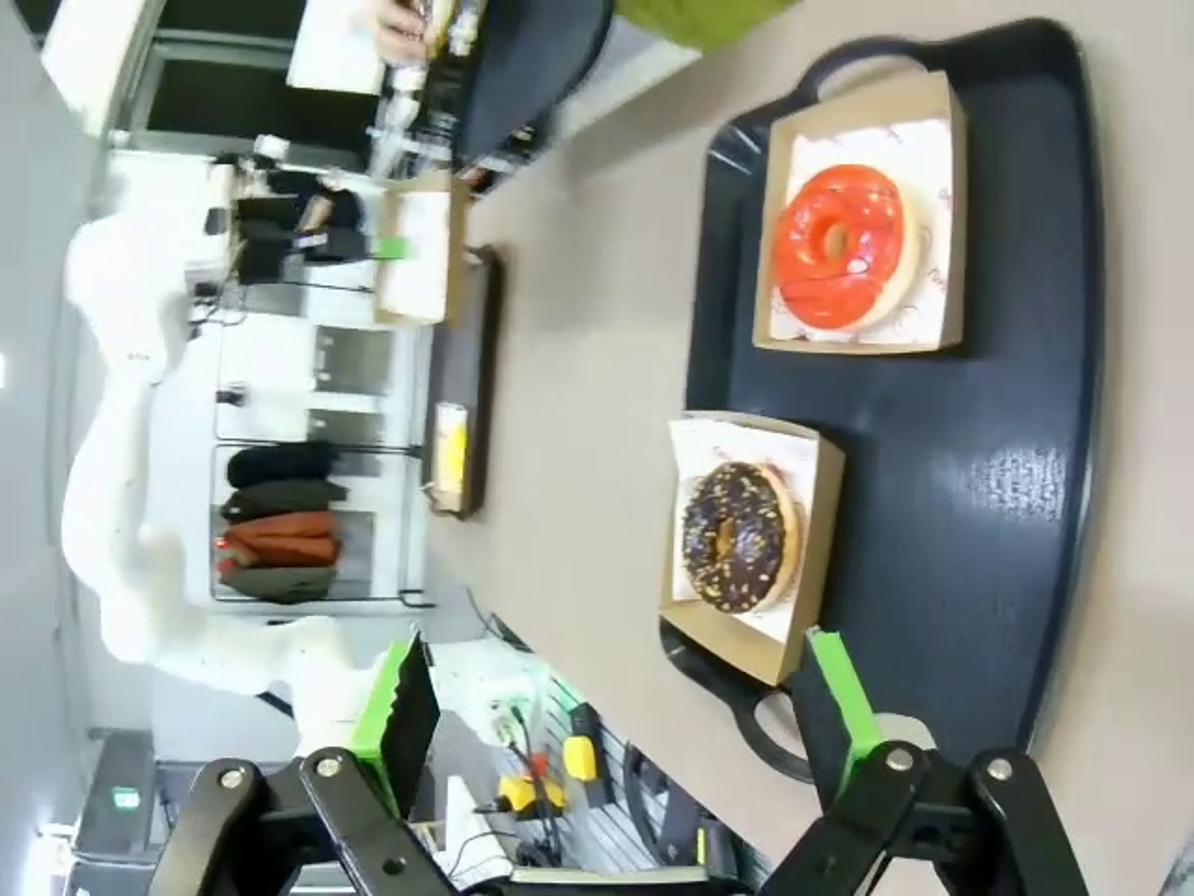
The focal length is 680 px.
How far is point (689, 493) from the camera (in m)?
0.450
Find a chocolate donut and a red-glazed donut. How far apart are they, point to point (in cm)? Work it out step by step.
Chocolate donut: pixel (739, 551), depth ~ 40.2 cm
Red-glazed donut: pixel (844, 247), depth ~ 32.7 cm
Gap across the image ~ 17.2 cm
Depth gap = 40.2 - 32.7 = 7.5 cm
Total distance = sqrt(gap across the image**2 + depth gap**2) = sqrt(17.2**2 + 7.5**2) = 18.8 cm
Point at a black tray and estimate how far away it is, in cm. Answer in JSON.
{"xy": [967, 443], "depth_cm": 29.7}
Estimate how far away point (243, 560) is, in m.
3.754
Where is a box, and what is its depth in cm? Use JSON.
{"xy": [881, 126], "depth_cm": 32.6}
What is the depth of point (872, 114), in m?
0.326
